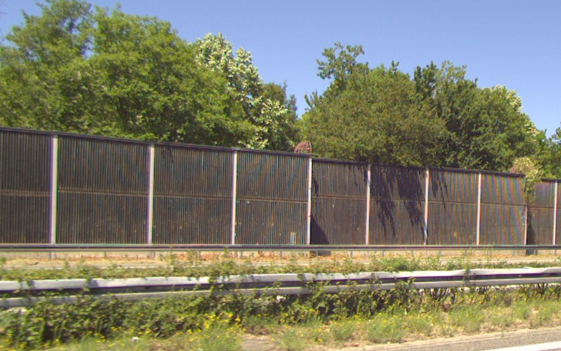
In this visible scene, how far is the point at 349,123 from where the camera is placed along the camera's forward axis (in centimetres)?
3435

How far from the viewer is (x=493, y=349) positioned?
6.27m

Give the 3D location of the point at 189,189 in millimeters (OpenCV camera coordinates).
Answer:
(-4350, 693, 28011)

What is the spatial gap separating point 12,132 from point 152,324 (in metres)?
21.1

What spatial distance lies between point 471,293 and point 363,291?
3506 millimetres

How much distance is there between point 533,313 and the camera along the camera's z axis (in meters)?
8.17

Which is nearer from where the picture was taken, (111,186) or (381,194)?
(111,186)

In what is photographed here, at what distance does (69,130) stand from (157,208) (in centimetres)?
493

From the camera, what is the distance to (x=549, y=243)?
34146 millimetres

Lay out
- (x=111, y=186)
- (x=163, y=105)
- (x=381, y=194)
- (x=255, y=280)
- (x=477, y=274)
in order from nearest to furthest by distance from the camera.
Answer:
(x=255, y=280)
(x=477, y=274)
(x=111, y=186)
(x=163, y=105)
(x=381, y=194)

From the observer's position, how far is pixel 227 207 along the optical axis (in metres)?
28.7

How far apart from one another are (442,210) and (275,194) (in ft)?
37.2

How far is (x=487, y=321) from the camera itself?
25.6 feet

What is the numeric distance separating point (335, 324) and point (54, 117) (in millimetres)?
26799

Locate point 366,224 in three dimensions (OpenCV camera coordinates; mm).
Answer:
(5144, 2753, 32083)

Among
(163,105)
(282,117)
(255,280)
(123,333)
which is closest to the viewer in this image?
(123,333)

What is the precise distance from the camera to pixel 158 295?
7.29 meters

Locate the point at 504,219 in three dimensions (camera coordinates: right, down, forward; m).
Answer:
(15.01, 2.76, 34.70)

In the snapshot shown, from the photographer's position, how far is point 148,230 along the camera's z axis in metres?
27.4

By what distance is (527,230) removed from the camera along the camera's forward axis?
37.3 metres

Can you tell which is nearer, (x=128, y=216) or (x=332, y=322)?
(x=332, y=322)

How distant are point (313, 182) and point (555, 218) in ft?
65.1

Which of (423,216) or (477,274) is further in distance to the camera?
(423,216)
